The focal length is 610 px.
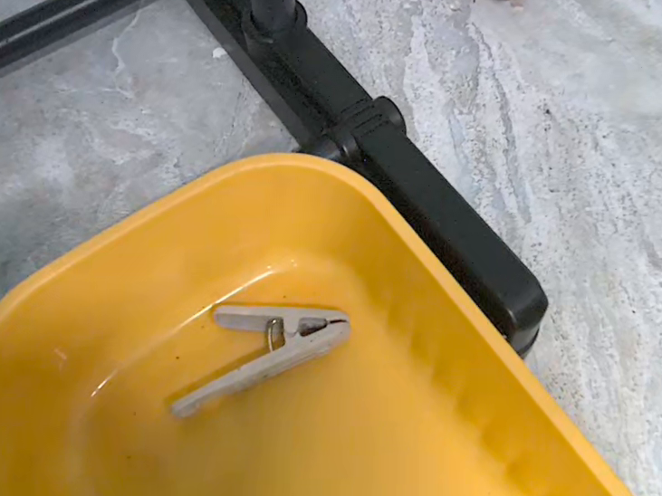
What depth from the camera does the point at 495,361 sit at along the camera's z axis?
8.11 inches

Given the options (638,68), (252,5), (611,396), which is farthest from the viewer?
(638,68)

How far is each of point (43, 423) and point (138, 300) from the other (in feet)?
0.174

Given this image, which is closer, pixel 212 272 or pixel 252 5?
pixel 212 272

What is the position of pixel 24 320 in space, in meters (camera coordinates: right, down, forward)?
(-0.102, 0.023, 0.222)

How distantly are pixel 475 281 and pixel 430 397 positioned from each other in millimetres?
50

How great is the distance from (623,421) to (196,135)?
9.73 inches

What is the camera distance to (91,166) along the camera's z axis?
0.326 meters

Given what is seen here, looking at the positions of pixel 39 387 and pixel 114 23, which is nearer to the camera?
pixel 39 387

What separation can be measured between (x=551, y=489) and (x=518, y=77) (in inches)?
8.54

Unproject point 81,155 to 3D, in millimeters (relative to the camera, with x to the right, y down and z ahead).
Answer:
(-126, -45, 331)

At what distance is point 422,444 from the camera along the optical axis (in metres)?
0.251

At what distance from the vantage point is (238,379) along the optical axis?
0.853 ft

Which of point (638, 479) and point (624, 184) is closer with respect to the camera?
point (638, 479)

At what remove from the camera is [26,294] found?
218 mm

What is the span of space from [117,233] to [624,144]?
258mm

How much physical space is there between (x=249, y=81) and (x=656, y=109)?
0.758ft

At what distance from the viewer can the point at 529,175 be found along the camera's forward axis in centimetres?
31.1

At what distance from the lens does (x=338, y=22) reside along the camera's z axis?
0.365m

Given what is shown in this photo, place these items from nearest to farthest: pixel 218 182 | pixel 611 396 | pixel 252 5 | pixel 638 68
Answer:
1. pixel 218 182
2. pixel 611 396
3. pixel 252 5
4. pixel 638 68

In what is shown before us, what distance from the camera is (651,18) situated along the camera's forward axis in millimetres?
356

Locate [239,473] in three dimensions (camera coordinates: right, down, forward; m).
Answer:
(-0.034, 0.084, 0.251)

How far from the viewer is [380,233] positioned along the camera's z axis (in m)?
0.239
